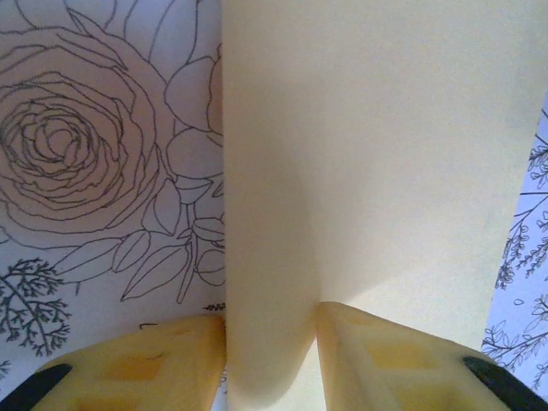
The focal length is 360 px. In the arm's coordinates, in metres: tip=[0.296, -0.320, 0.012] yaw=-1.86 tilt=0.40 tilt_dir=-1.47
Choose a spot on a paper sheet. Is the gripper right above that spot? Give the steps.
Paper sheet: pixel (517, 341)
Going straight down, the gripper lands at: (266, 321)
Offset right in the picture ≈ 0.105 m
Offset up in the picture ≈ -0.040 m
Picture right, in the arm's axes = (cos(yaw), sin(yaw)) = (cos(-1.86), sin(-1.86)) = (-0.285, -0.958)
Picture up, in the arm's axes = (-sin(yaw), cos(yaw)) = (0.958, -0.285)
Move = offset right * picture right + offset up * picture up = 0.105 * (-0.285, -0.958) + (-0.040) * (0.958, -0.285) = (-0.068, -0.089) m
Target = tip + move = (0.296, -0.320) + (-0.068, -0.089) = (0.228, -0.409) m
Length of the move = sqrt((-0.068)^2 + (-0.089)^2) = 0.112 m
Lined up (within 0.02 m)? 0.112 >= 0.02, so no
